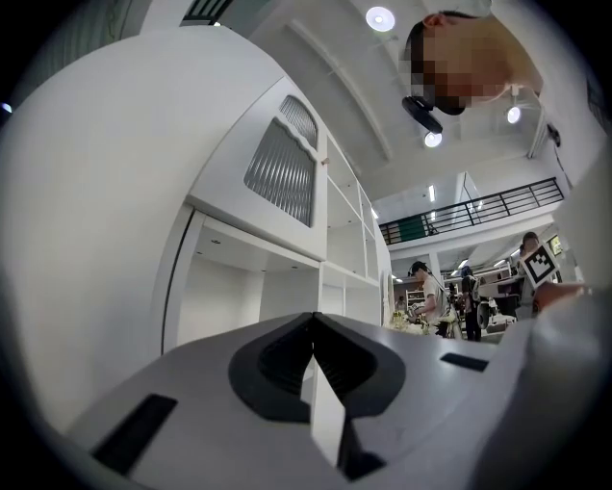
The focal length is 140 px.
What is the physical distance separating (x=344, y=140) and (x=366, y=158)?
2.696ft

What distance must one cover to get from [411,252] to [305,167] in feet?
14.50

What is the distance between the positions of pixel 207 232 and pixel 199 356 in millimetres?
175

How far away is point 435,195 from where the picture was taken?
374.9 centimetres

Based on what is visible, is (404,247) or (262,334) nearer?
(262,334)

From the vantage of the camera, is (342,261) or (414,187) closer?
(342,261)

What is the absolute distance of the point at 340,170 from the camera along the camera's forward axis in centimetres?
78.4

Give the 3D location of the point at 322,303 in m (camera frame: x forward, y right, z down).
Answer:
(0.792, 0.095, 0.336)

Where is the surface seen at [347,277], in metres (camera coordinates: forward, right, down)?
(0.543, 0.162, 0.128)

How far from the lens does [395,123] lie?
2454mm

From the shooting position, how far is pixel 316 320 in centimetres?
9.8

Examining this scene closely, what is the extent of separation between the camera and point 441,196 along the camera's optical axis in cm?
361.6

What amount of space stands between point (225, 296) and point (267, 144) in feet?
1.49

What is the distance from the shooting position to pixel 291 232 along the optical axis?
0.874 ft

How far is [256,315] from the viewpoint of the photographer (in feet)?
1.62

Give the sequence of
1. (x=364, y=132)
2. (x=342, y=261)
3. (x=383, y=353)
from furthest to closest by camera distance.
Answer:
(x=364, y=132)
(x=342, y=261)
(x=383, y=353)

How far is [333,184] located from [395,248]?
4.20 meters

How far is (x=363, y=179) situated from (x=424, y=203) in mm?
2351

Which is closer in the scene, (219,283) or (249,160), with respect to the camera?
(249,160)

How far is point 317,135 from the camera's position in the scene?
1.551 ft

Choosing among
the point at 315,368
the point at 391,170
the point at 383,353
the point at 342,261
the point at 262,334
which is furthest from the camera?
the point at 391,170

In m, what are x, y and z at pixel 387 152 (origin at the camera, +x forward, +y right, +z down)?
(3.162, 2.162, -2.480)

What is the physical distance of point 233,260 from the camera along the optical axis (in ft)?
1.06
